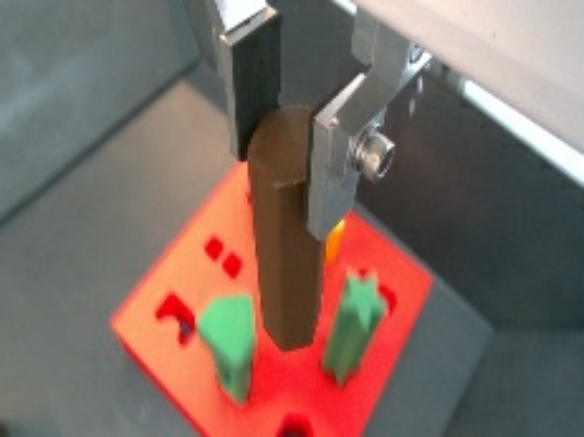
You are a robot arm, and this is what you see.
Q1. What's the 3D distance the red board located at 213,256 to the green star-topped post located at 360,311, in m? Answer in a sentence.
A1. The green star-topped post located at 360,311 lies at a distance from the red board located at 213,256 of about 0.199 meters.

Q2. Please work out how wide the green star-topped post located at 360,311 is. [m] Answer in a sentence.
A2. The true width of the green star-topped post located at 360,311 is 0.027 meters.

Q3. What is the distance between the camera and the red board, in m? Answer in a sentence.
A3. From where the picture was taken, the red board is about 0.430 meters away.

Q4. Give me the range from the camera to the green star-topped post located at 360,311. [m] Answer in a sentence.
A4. As far as I can tell, the green star-topped post located at 360,311 is 0.278 meters from the camera.

